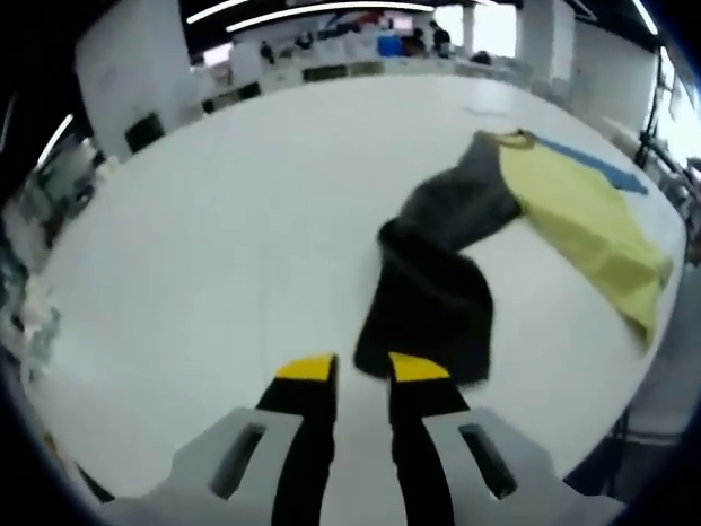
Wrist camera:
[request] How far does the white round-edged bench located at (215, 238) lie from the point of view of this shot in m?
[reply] Roughly 0.230 m
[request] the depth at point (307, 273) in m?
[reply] Roughly 0.190 m
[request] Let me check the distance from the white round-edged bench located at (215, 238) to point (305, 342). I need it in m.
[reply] Roughly 0.158 m
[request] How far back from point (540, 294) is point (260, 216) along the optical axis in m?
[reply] Roughly 0.090 m
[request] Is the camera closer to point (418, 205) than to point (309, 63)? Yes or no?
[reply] Yes
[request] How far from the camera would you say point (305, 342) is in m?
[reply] Roughly 0.155 m
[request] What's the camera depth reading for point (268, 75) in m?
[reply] Roughly 1.563 m
